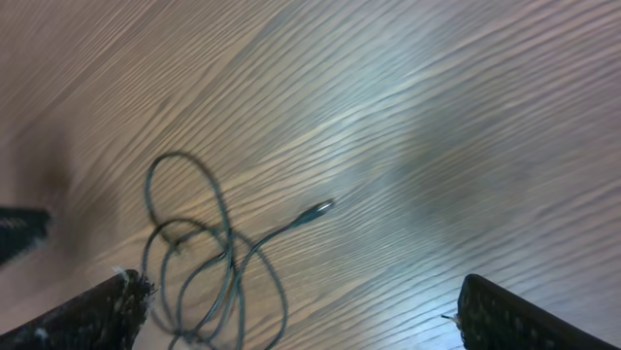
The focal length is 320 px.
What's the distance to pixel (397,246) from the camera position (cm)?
Roughly 32.1 cm from the viewpoint.

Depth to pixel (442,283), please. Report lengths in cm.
Roughly 31.4 cm.

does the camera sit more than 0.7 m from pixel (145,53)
no

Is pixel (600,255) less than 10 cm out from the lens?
no

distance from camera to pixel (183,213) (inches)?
I'd estimate 15.3 in.

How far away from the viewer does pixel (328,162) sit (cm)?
Looks like 32.8 cm.

